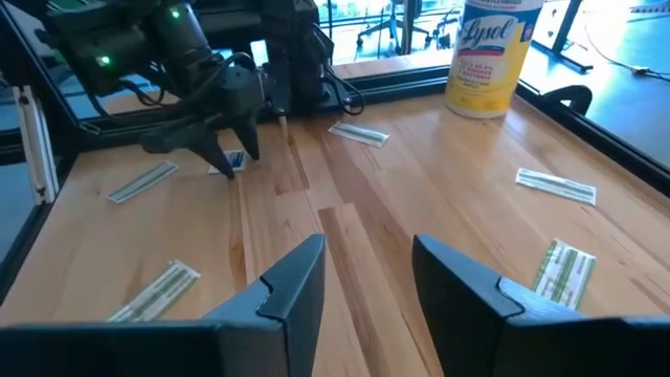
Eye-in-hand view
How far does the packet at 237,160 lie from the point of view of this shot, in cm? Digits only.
47.8
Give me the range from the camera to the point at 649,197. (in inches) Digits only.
15.8
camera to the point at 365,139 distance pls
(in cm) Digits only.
50.7
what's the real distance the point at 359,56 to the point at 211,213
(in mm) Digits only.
2951
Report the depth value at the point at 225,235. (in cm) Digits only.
37.7
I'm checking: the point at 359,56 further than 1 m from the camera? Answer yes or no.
Yes
